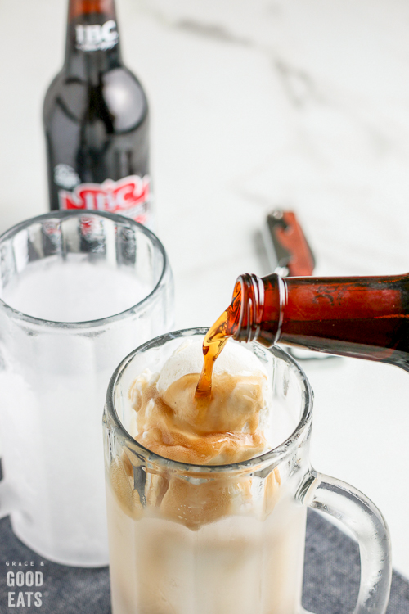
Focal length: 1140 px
Input: Would the vanilla ice cream scoop located at 204,417 go between two walls 2.8 centimetres apart?
A: Yes
B: No
Output: B: No
Input: closer to camera: the bottle label located at 112,197 or the vanilla ice cream scoop located at 204,417?
A: the bottle label
B: the vanilla ice cream scoop
Output: B: the vanilla ice cream scoop
Input: In the real world, how wide is the glass mug rim located at 212,468?
A: 16.4 centimetres
B: 7.9 centimetres
C: 33.8 centimetres
Output: B: 7.9 centimetres
Input: What's the physical length of the bottle mouth located at 249,306?
A: 5.6 centimetres
B: 0.6 centimetres
C: 2.7 centimetres
D: 1.3 centimetres
Output: C: 2.7 centimetres
